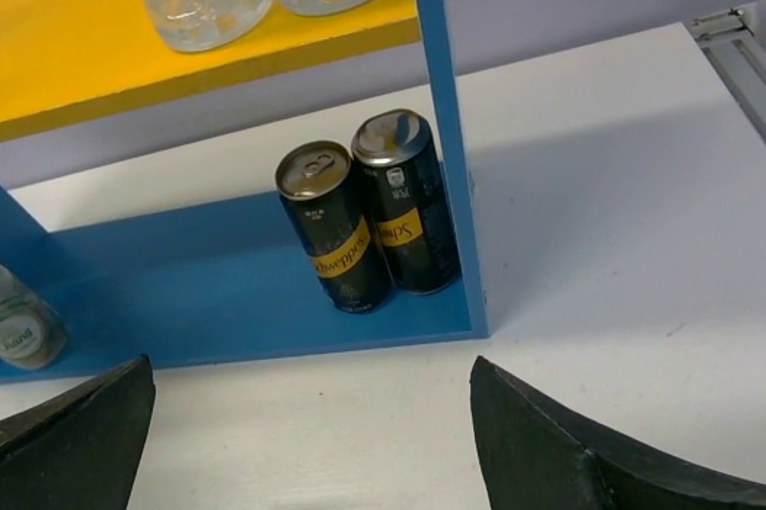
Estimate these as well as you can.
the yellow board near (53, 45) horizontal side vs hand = left
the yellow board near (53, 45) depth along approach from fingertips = 249 millimeters
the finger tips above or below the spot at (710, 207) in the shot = below
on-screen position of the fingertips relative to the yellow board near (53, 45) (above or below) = below
